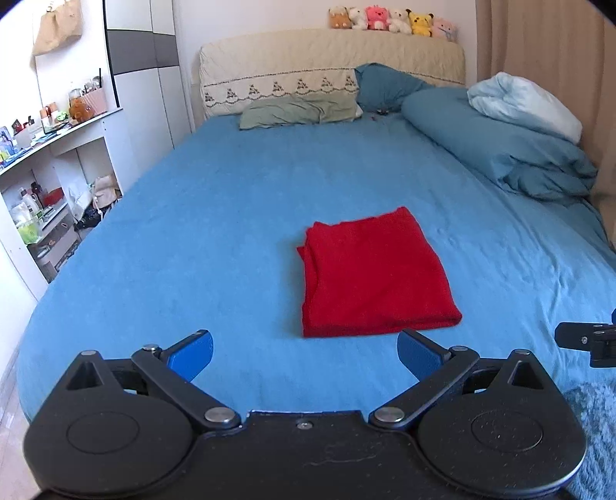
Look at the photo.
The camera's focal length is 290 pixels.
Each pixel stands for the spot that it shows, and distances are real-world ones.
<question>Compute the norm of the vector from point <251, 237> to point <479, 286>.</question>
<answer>Close to 0.430 m.</answer>
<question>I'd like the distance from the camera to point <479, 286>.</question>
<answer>0.402 m or so.</answer>
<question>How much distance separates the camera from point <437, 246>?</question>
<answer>About 0.489 m from the camera.</answer>
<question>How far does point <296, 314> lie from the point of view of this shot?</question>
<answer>Maybe 0.407 m.</answer>
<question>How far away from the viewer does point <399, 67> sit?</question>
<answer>The depth is 1.427 m.</answer>
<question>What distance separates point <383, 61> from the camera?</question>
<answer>It's 1.412 m away.</answer>
